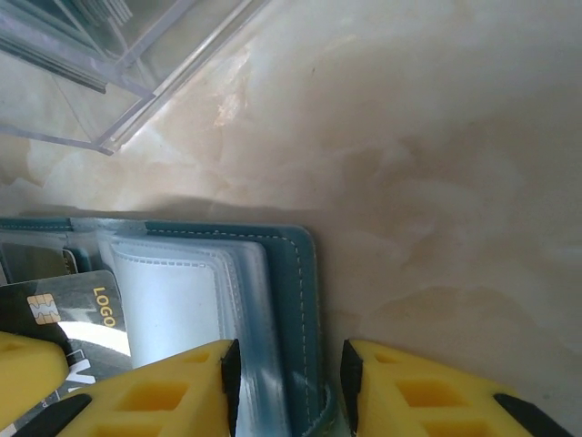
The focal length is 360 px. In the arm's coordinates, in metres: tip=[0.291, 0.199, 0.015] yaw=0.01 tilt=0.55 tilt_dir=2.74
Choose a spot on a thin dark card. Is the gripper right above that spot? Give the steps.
Thin dark card: pixel (73, 315)
Going straight down, the gripper lands at: (294, 356)
Error right in the image: about -0.079 m
Error up in the image: about -0.002 m
Image right, in the arm's axes = (cos(yaw), sin(yaw)) = (cos(0.01), sin(0.01)) = (1.000, 0.010)
Image up, in the arm's axes = (-sin(yaw), cos(yaw)) = (-0.010, 1.000)
Move = error right * image right + error up * image up = -0.079 * (1.000, 0.010) + (-0.002) * (-0.010, 1.000) = (-0.079, -0.003) m
New position = tip + move = (0.291, 0.199) + (-0.079, -0.003) = (0.212, 0.196) m
Length of the move = sqrt((-0.079)^2 + (-0.003)^2) = 0.079 m
Lined up (within 0.02 m)? 0.079 >= 0.02, so no
